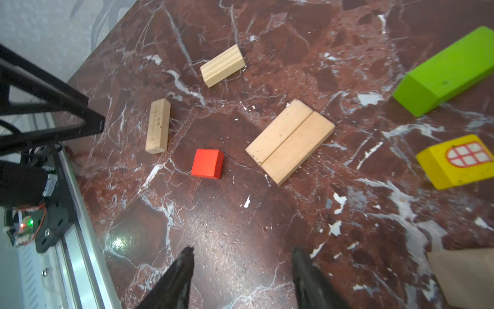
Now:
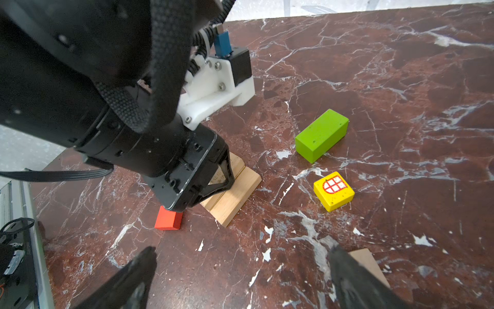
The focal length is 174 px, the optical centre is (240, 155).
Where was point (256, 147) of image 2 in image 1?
[327, 85]
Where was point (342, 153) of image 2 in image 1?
[474, 106]
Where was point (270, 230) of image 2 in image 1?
[342, 199]
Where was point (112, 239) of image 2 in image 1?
[143, 177]
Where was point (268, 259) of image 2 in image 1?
[336, 233]
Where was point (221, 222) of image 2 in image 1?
[278, 179]
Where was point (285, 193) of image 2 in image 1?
[368, 154]
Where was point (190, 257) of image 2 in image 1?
[234, 213]
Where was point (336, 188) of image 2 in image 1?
[470, 160]
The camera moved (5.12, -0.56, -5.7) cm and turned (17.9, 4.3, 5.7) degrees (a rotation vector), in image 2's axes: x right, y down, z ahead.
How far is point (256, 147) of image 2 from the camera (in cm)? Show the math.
Same point in image 1: (327, 85)
Lens distortion: small
Corrected for the turn = (327, 85) rotated by (-17.9, -4.3, -5.7) degrees = (301, 137)
Shift in x = 301 − 256 = 45 px
Pixels from centre = 301 − 240 = 61 px
Depth = (focal length × move right − pixels from centre × move ahead) / shift = (174 × 5.12 − 61 × (-5.7)) / 45 = (890.88 − (-347.7)) / 45 = 1238.58 / 45 = 27.5 cm
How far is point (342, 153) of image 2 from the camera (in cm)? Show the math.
Same point in image 1: (474, 106)
Lens distortion: small
Corrected for the turn = (474, 106) rotated by (-17.9, -4.3, -5.7) degrees = (428, 144)
Shift in x = 428 − 342 = 86 px
Pixels from centre = 428 − 240 = 188 px
Depth = (focal length × move right − pixels from centre × move ahead) / shift = (174 × 5.12 − 188 × (-5.7)) / 86 = (890.88 − (-1071.6)) / 86 = 1962.48 / 86 = 22.8 cm
